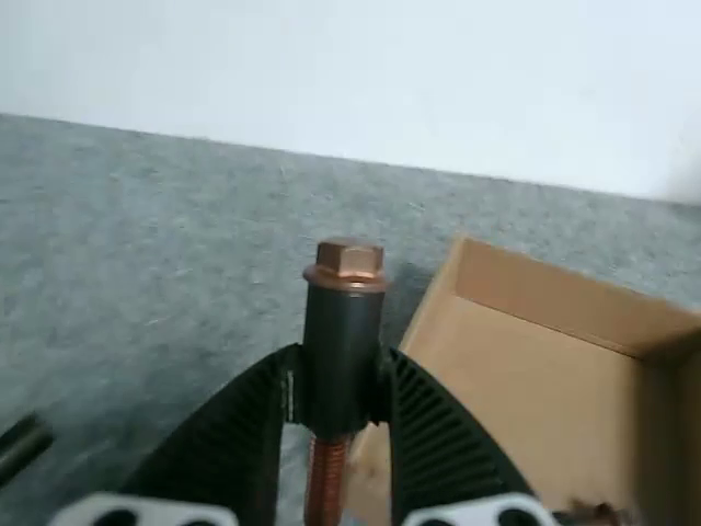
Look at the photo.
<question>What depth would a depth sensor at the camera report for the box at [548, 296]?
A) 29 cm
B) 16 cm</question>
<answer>A)</answer>
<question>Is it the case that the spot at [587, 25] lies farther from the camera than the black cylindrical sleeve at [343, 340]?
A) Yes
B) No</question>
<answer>A)</answer>
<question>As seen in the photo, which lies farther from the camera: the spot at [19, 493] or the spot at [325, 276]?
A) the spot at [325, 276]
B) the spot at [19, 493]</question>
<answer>B)</answer>
